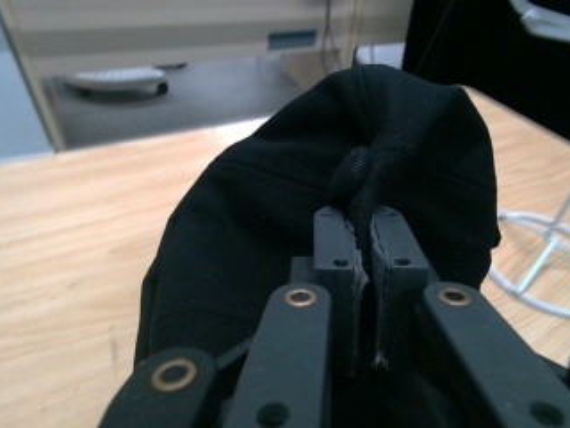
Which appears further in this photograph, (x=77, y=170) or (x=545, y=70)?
(x=545, y=70)

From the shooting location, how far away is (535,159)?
513mm

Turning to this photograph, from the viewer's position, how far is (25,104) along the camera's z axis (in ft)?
3.900

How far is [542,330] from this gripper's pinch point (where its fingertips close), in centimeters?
29.2

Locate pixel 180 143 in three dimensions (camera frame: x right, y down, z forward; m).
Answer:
(-0.128, -0.087, 0.491)

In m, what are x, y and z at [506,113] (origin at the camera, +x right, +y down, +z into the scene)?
(0.374, -0.170, 0.621)

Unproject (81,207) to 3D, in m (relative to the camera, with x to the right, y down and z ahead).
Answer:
(-0.197, -0.006, 0.391)

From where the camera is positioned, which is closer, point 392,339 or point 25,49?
point 392,339

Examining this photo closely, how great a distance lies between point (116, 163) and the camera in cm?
45.0

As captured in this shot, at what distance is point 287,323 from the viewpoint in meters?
0.065

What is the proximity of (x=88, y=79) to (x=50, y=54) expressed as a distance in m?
0.482

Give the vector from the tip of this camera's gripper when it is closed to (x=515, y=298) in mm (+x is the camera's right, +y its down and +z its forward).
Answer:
(188, 74, 219)

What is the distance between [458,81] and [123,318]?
1.359 metres

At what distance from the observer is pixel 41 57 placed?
1.210 m

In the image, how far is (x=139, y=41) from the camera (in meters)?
1.301

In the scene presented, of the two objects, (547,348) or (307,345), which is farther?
(547,348)

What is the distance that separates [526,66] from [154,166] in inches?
42.83

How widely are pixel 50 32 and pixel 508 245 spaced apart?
1338mm

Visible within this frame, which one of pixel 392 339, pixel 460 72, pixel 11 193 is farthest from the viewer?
pixel 460 72

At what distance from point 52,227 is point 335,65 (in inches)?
59.82

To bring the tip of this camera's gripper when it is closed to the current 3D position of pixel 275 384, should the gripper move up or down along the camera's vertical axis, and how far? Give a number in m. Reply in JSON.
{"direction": "down", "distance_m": 0.021}

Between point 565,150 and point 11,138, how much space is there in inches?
55.93

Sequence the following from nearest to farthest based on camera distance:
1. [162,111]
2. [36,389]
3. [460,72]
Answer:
[36,389]
[460,72]
[162,111]

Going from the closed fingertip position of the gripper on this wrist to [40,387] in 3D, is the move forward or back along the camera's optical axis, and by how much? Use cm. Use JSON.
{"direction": "forward", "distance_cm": 15.0}

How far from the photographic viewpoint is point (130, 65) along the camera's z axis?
1.336 m

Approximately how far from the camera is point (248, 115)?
179.7 centimetres

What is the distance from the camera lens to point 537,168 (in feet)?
1.623
